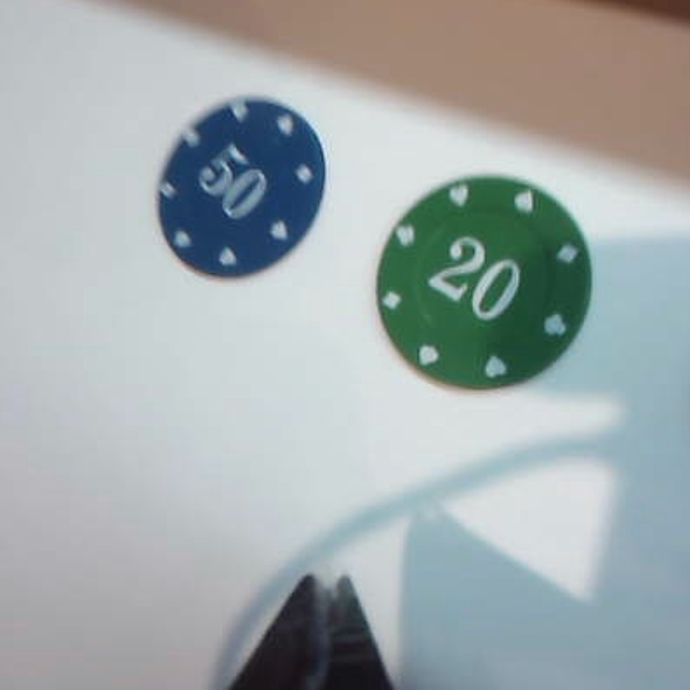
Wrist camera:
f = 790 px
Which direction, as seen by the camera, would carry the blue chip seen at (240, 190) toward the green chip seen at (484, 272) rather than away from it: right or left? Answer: right
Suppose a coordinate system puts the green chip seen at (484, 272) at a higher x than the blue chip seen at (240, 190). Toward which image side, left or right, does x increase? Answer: right
